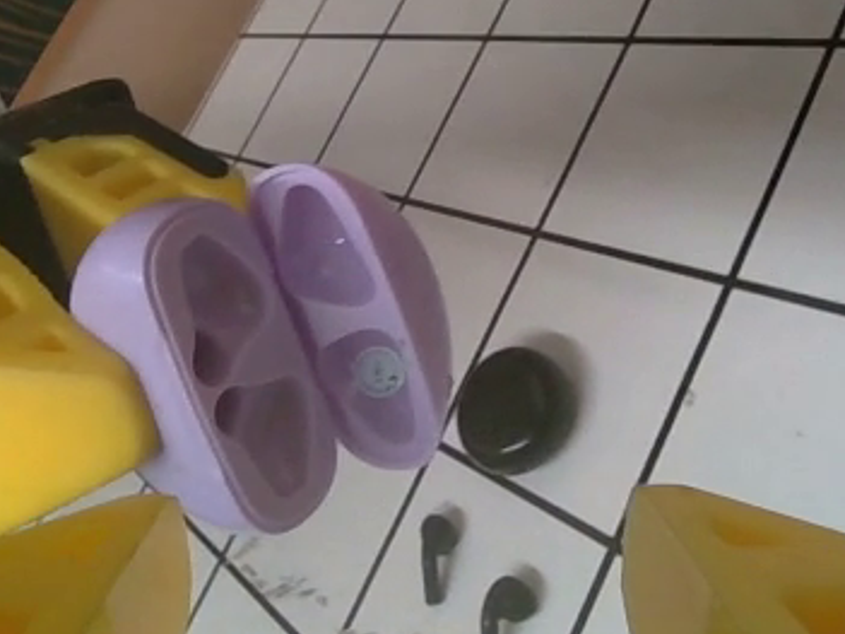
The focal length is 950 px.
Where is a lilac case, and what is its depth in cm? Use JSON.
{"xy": [263, 348], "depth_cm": 13.2}
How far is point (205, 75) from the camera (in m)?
0.79
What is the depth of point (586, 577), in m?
0.32
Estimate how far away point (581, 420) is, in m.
0.36
